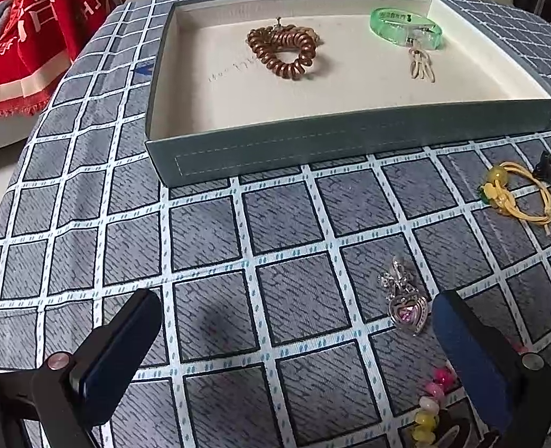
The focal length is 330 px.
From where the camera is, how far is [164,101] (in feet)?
0.607

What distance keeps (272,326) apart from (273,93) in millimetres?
150

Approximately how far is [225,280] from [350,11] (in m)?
0.303

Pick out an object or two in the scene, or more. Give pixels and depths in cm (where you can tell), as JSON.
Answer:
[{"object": "brown coil bracelet", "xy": [285, 51]}, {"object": "green bangle", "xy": [407, 27]}, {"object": "tabletop", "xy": [208, 238], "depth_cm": 15.4}, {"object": "small pale pendant", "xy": [422, 66], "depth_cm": 22.5}]

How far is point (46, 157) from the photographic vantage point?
0.192m

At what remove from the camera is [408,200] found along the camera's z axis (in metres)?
0.162

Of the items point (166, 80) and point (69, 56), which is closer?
point (166, 80)

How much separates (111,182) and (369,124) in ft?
0.497

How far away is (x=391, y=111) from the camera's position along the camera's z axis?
150mm

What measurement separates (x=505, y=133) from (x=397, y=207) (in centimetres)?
11.7

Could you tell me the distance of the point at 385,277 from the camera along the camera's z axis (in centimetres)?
13.8

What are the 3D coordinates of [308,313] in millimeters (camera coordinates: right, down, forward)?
(14, 38, 134)

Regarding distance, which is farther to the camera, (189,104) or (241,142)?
(189,104)

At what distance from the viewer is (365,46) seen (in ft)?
0.801

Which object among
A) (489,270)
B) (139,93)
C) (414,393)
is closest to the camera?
(414,393)

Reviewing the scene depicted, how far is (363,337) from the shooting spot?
12.7 cm

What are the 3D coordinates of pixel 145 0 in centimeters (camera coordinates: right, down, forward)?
(-18.7, -30.2, 34.8)

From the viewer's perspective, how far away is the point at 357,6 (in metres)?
0.281
